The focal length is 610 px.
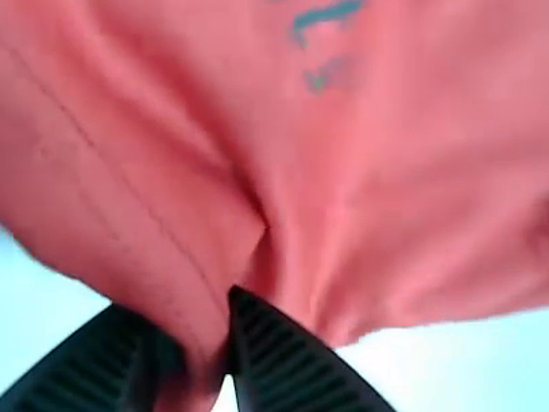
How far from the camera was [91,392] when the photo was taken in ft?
0.30

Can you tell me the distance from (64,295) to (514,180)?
13.1cm

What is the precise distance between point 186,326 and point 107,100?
0.177ft

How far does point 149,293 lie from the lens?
11.4cm

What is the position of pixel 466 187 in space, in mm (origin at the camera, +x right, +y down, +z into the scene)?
(52, -5, 171)

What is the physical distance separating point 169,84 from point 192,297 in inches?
2.06

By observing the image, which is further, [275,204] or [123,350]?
[275,204]

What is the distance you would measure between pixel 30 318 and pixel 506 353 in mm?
152

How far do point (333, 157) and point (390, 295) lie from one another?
1.89 inches

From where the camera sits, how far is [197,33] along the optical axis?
0.14 meters

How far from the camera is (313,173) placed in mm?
159

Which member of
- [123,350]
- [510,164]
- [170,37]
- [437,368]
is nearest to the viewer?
[123,350]

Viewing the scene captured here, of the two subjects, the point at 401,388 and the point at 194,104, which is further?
the point at 401,388

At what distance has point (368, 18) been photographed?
14.5 centimetres

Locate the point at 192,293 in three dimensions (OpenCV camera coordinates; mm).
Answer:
(-16, 17, 118)

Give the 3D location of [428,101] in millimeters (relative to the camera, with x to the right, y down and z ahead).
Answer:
(39, -26, 158)

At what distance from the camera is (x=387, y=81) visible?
15.4cm

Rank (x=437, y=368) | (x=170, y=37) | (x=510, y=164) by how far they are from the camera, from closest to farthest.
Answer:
(x=170, y=37), (x=510, y=164), (x=437, y=368)

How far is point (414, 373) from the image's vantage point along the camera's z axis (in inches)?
8.19

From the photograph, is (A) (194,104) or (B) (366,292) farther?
(B) (366,292)

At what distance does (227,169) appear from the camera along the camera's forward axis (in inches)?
6.01

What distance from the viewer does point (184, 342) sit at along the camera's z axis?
0.12 meters

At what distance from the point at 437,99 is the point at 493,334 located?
0.09 m
